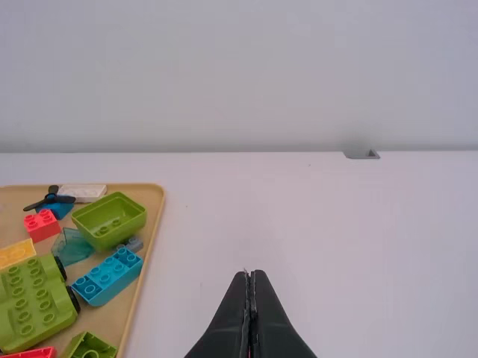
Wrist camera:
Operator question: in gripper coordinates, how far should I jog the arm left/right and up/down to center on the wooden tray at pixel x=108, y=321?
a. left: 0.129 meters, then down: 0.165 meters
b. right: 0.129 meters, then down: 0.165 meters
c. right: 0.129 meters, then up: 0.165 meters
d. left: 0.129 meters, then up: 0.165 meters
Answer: a.
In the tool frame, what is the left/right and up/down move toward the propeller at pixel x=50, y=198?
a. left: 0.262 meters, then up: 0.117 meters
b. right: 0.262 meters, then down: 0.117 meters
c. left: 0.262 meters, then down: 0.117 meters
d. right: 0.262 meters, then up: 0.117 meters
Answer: c.
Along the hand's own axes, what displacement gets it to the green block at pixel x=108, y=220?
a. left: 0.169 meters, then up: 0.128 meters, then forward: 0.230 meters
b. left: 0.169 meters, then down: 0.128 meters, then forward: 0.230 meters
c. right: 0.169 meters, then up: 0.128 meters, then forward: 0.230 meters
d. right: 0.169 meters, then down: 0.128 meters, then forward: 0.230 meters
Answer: b.
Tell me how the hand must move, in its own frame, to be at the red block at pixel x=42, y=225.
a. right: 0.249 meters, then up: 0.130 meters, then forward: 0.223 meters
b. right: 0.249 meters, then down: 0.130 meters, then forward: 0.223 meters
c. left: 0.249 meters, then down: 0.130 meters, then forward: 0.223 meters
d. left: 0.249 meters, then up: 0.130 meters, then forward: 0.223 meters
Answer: c.
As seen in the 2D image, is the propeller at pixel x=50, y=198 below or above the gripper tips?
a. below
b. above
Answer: b.
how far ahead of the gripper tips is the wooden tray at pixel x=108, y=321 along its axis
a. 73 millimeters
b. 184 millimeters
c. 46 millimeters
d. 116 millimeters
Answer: d.
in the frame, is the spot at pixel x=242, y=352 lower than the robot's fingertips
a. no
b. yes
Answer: b.
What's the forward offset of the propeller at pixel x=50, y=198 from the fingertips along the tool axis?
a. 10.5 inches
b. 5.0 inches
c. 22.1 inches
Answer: a.
